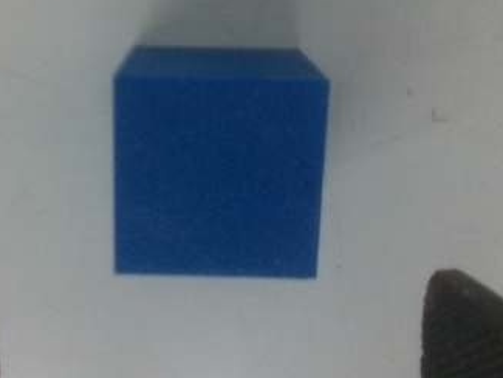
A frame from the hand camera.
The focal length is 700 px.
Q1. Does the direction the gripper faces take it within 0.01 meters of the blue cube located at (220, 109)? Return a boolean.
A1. False

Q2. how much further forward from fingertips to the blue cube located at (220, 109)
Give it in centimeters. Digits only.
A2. 5.0

